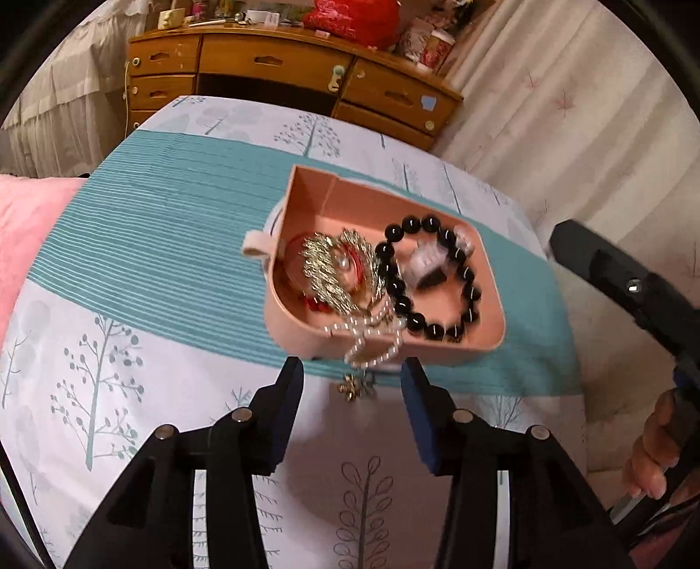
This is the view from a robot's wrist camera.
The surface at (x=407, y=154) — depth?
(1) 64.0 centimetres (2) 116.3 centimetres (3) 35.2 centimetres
3

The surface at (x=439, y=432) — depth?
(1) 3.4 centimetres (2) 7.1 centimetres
2

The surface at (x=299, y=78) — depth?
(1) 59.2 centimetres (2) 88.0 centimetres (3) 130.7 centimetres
1

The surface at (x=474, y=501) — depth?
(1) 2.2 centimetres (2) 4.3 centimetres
2

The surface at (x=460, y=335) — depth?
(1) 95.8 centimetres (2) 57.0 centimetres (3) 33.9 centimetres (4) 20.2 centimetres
4

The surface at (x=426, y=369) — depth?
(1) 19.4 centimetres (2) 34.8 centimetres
1

